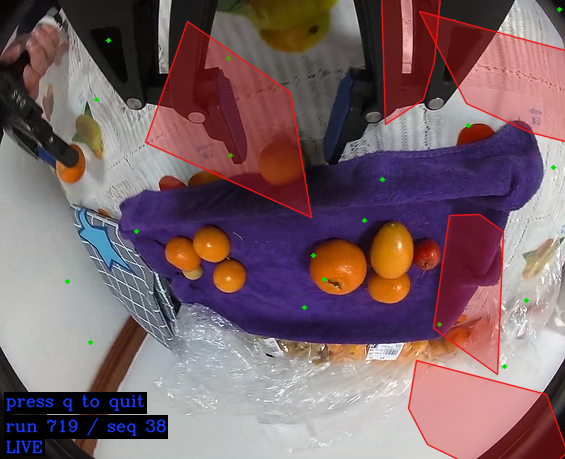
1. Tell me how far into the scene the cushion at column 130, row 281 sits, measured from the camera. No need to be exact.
33 cm.
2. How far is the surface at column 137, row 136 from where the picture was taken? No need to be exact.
15 cm.
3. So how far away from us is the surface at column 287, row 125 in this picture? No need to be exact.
12 cm.
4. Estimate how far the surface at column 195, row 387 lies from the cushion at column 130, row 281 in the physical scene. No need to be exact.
23 cm.
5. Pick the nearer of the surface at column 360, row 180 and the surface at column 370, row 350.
The surface at column 360, row 180.
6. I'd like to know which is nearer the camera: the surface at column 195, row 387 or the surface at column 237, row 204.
The surface at column 237, row 204.
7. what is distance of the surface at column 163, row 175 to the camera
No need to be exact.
18 cm.
